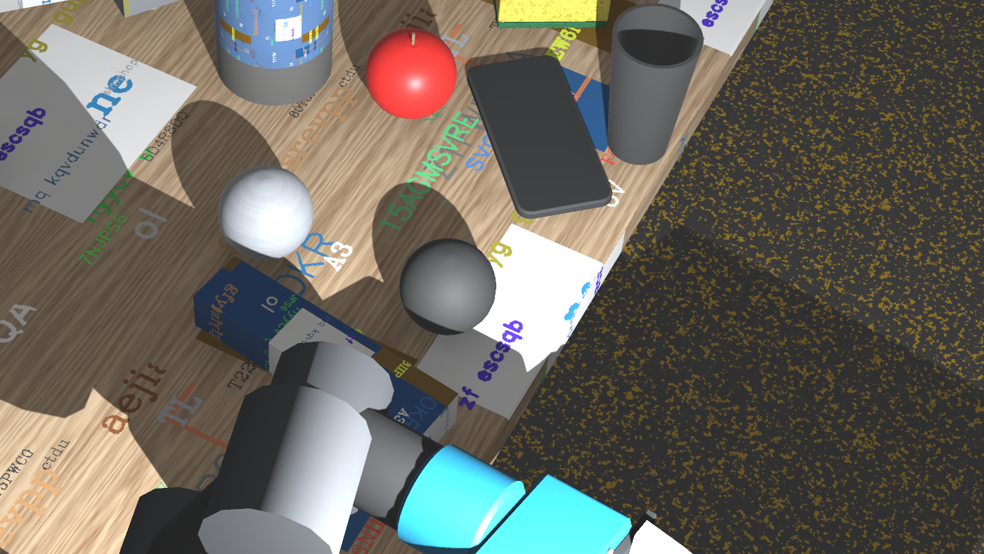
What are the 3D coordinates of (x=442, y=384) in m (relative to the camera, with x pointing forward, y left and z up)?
(1.381, 0.033, -0.071)

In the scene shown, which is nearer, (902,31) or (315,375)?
(315,375)

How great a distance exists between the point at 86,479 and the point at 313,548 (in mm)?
405

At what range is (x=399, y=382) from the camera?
1.379 meters

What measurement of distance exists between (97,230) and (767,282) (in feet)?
3.600

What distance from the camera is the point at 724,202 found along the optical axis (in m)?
2.472

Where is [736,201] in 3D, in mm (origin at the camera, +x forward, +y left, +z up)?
(2475, -291, 90)

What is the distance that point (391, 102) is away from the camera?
153.7 centimetres

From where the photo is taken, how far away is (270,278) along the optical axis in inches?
56.08

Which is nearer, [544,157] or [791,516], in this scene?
[544,157]

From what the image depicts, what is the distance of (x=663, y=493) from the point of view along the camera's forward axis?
2.214m

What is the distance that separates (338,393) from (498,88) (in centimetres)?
50.6

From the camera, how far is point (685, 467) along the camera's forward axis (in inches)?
88.03

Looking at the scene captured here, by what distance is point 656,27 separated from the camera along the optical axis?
59.78 inches

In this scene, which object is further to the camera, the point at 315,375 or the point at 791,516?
the point at 791,516

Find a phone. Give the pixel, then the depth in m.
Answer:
[538, 137], 1.559 m

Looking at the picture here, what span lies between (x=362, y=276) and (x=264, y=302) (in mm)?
91

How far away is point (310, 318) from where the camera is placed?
4.613 feet
